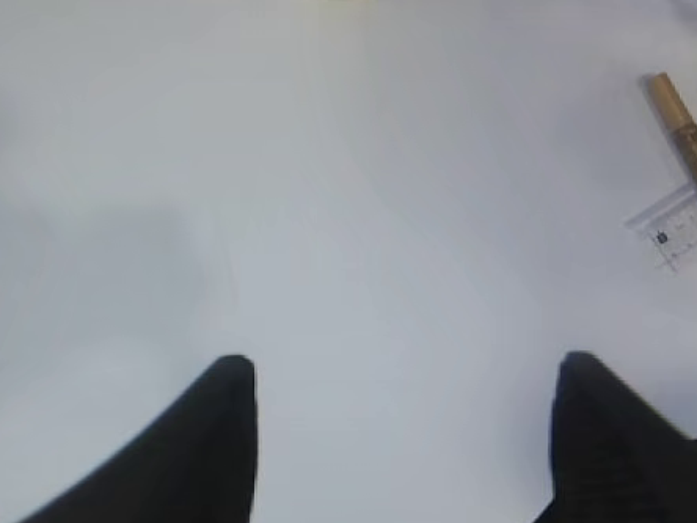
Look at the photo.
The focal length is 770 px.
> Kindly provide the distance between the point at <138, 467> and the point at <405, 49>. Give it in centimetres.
Around 36.4 cm, point to point.
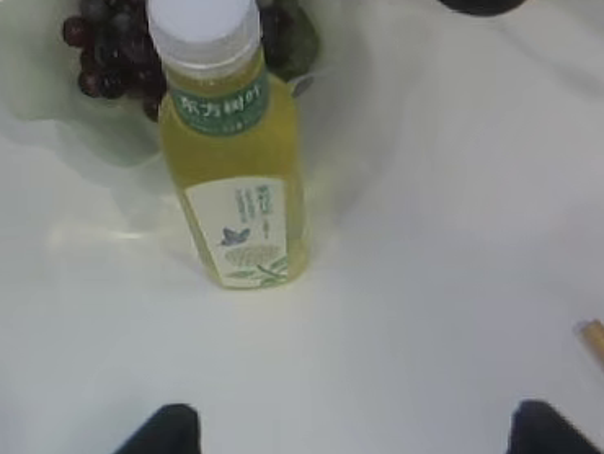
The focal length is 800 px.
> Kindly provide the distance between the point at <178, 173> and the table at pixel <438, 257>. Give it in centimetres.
Around 18.1 cm, point to point.
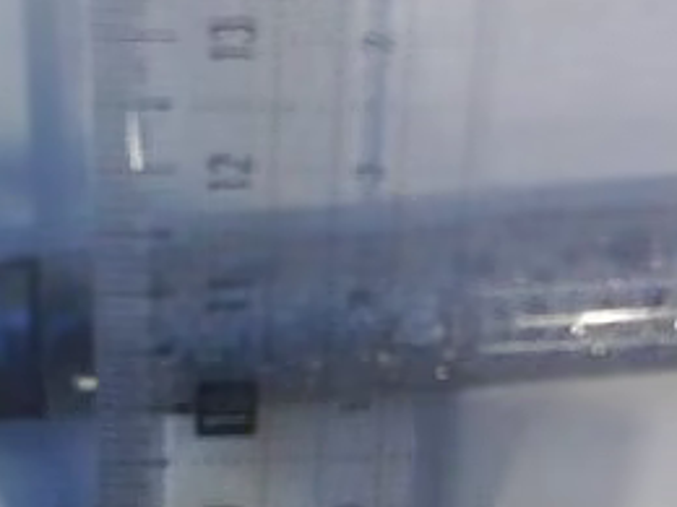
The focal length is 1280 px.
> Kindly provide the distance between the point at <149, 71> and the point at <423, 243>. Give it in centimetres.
Around 2.6 cm, point to point.
